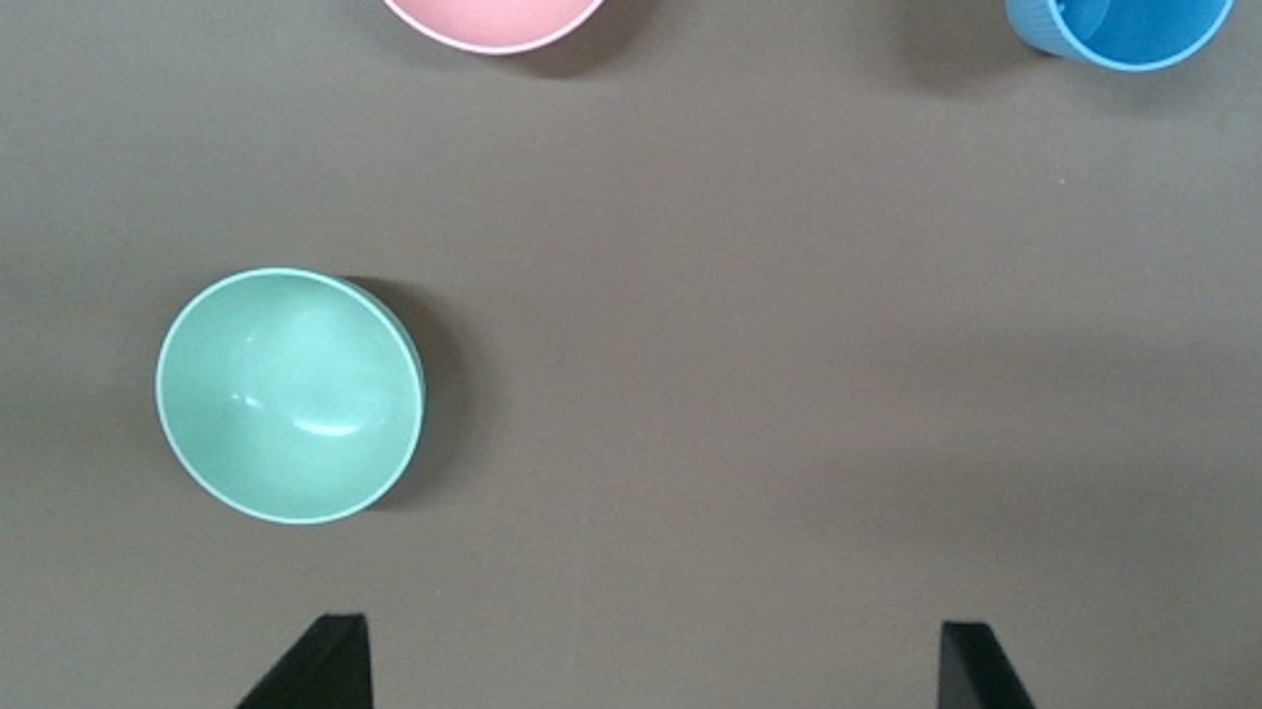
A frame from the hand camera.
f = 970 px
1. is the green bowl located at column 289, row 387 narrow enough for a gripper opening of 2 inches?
no
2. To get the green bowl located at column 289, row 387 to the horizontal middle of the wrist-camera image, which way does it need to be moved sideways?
right
